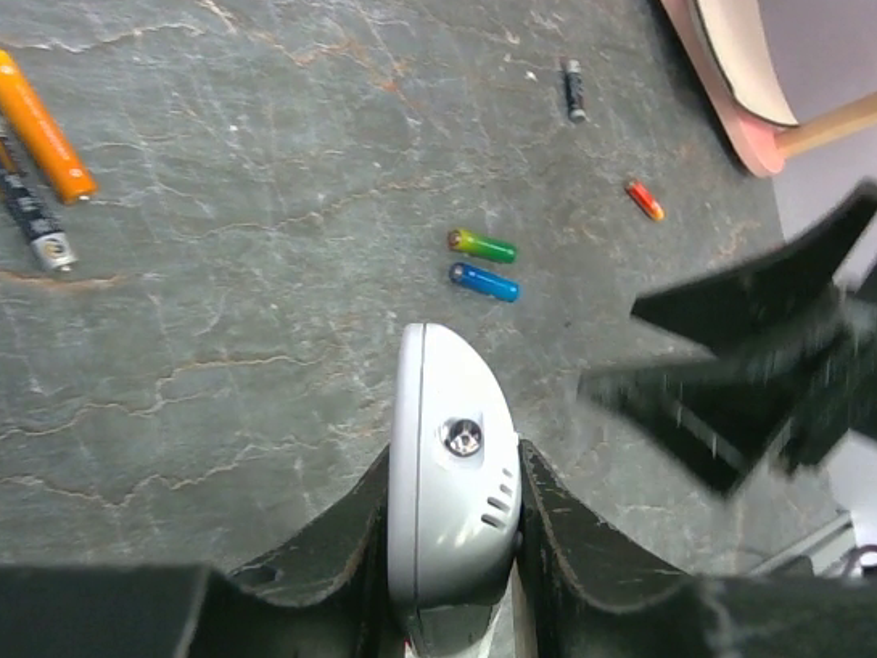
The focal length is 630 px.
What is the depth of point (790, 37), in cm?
79.3
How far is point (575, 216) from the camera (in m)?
0.407
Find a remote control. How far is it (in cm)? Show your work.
Position in the image: (438, 391)
Endpoints: (388, 508), (518, 508)
Size in pixels = 518 - 388 = 130 px
Real size ≈ 1.9 cm
Distance from the camera = focal length × real size / size in pixels = 630 × 1.9 / 130 = 9.2 cm
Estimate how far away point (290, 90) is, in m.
0.258
